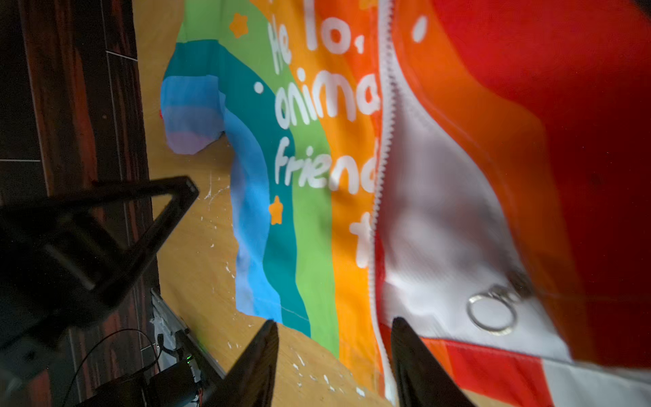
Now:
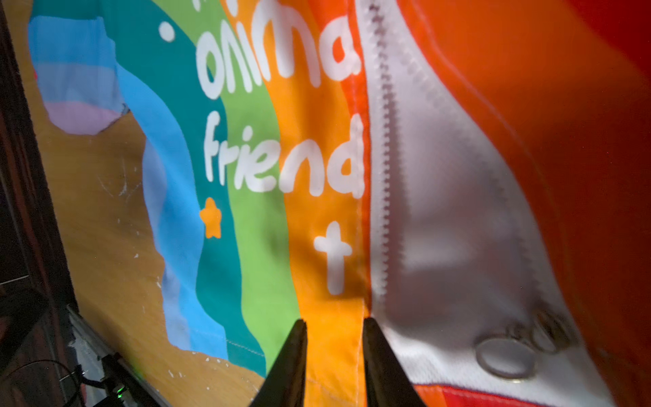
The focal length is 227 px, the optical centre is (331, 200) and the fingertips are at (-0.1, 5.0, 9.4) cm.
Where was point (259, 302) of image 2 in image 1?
[308, 273]
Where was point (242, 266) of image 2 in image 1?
[298, 244]
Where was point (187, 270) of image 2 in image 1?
[257, 248]
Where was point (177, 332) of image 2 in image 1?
[245, 300]
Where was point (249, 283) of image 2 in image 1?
[303, 256]
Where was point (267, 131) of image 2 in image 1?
[322, 149]
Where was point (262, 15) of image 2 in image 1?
[319, 80]
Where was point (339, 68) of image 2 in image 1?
[369, 106]
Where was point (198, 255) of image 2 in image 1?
[265, 237]
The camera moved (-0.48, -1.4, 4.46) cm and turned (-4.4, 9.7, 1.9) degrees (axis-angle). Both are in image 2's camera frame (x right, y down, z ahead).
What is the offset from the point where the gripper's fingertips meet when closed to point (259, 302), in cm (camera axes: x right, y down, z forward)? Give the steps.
Same point in image 1: (308, 273)
Lens distortion: small
Corrected for the turn = (308, 273) rotated by (4.4, -9.7, -1.9) degrees = (271, 257)
Parallax in y = 257 - 302 = -45 px
Pixels from centre = 257 - 200 = 57 px
Depth = (focal length * move down - pixels from centre * move ahead) / parallax = (227 * (-1.4) - 57 * 4.46) / (-45) = (-317.8 - 254.22) / (-45) = -572.02 / (-45) = 12.7 cm
Right of the camera ~ -4.1 cm
Down from the camera ~ 5.3 cm
From the fingertips = (right, down, depth) - fingertips = (-4.1, 5.3, 12.7) - (-0.1, 5.0, 9.4) = (-4.0, 0.3, 3.3) cm
Between the fingers? no
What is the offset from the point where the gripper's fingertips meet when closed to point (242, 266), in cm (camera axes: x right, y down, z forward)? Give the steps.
Same point in image 1: (298, 244)
Lens distortion: small
Corrected for the turn = (298, 244) rotated by (4.4, -9.7, -1.9) degrees = (259, 229)
Parallax in y = 229 - 266 = -37 px
Pixels from centre = 229 - 200 = 29 px
Depth = (focal length * move down - pixels from centre * move ahead) / parallax = (227 * (-1.4) - 29 * 4.46) / (-37) = (-317.8 - 129.34) / (-37) = -447.14 / (-37) = 12.1 cm
Right of the camera ~ -4.8 cm
Down from the camera ~ 3.3 cm
From the fingertips = (right, down, depth) - fingertips = (-4.8, 3.3, 12.1) - (-0.1, 5.0, 9.4) = (-4.7, -1.7, 2.7) cm
Between the fingers? no
